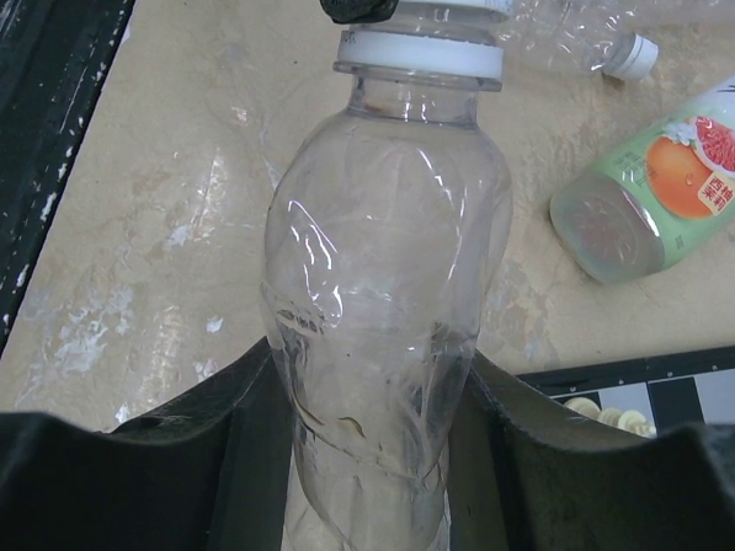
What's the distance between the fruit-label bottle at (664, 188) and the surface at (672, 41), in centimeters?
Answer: It comes to 21.5 centimeters.
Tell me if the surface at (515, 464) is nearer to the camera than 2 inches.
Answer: no
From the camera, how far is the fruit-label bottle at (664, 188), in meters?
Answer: The fruit-label bottle at (664, 188) sits about 0.268 meters away.
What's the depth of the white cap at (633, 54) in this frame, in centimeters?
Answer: About 34.7 centimeters from the camera.
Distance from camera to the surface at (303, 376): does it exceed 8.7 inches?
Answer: no
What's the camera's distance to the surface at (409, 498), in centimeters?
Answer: Approximately 9.1 centimeters.
